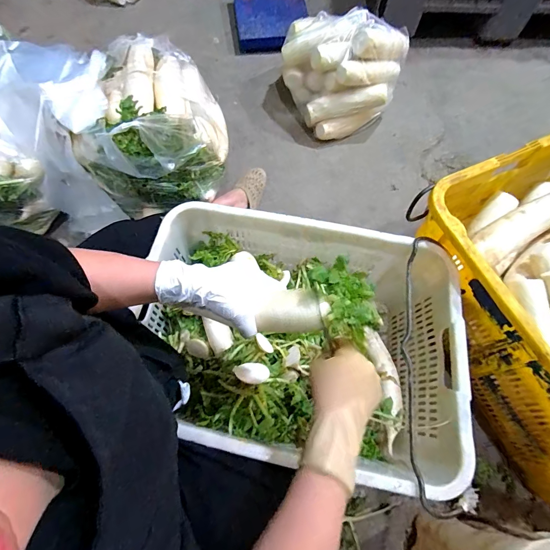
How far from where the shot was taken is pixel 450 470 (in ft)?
1.730

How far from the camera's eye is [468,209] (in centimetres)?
79.8

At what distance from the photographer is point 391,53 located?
948 mm

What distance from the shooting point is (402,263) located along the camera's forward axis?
0.708 m

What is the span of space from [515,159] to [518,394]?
454 mm

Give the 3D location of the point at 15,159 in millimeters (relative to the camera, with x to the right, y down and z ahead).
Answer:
(-591, -263, 699)

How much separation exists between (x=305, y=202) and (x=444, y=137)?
0.574 meters

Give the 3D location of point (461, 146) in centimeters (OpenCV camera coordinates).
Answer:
(64.6, -45.2, 112.6)

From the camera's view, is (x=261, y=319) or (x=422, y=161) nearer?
(x=261, y=319)

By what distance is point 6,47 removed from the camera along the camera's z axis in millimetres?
678

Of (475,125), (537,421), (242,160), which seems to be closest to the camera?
(537,421)

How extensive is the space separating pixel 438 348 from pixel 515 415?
0.635 feet

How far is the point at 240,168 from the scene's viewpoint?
3.360 feet

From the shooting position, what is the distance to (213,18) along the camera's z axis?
1.313 m

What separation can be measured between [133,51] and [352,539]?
121.0 cm

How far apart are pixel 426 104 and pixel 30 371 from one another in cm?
141.1

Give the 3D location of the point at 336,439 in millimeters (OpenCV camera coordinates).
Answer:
(63, 170, 361)

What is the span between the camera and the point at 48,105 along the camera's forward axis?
0.679 metres

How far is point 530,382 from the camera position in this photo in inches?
23.31

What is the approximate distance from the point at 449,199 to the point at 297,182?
46.2 centimetres

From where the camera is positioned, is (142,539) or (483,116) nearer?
(142,539)

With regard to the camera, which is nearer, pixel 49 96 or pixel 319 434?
pixel 319 434

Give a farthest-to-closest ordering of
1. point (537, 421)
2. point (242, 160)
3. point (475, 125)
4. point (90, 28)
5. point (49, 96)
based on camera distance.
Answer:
1. point (90, 28)
2. point (475, 125)
3. point (242, 160)
4. point (49, 96)
5. point (537, 421)
